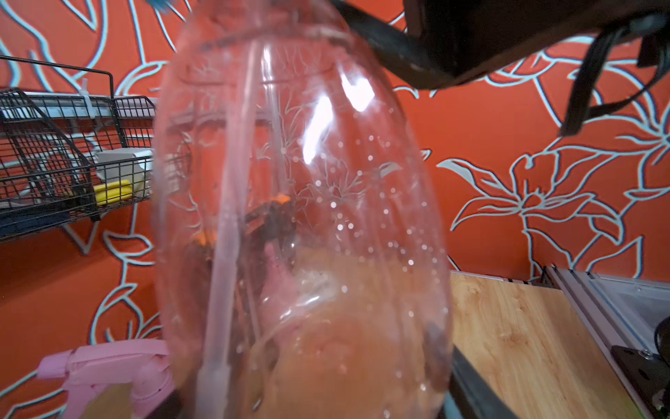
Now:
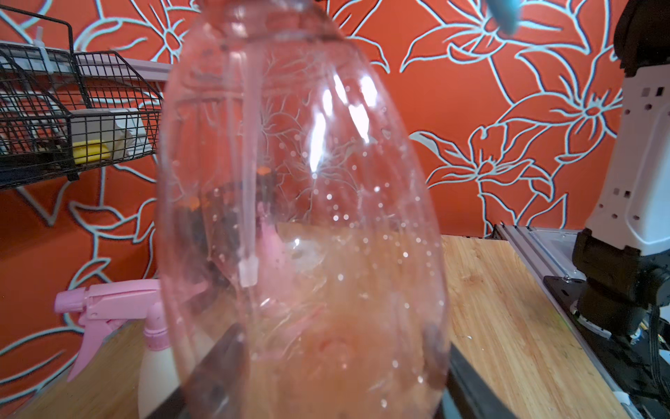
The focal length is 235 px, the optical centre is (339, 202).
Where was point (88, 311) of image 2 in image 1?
[71, 377]
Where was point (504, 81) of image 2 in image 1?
[555, 105]
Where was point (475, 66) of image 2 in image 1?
[518, 89]
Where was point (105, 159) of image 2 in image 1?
[126, 200]
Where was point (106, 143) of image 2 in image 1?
[126, 185]
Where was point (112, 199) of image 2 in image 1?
[143, 227]
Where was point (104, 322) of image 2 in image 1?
[88, 387]
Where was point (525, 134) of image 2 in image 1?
[582, 164]
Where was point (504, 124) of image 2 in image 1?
[554, 152]
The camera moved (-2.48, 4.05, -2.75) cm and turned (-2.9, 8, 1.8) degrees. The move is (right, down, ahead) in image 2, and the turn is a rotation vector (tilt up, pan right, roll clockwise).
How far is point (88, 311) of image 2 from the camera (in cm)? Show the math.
Match in image 1: (71, 377)
Lens distortion: small, but non-square pixels can throw off triangulation
Depth by eye ≈ 17.5 cm
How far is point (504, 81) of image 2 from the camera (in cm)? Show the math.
Match in image 1: (555, 105)
Lens distortion: small, but non-square pixels can throw off triangulation
Depth by eye ≈ 54.0 cm
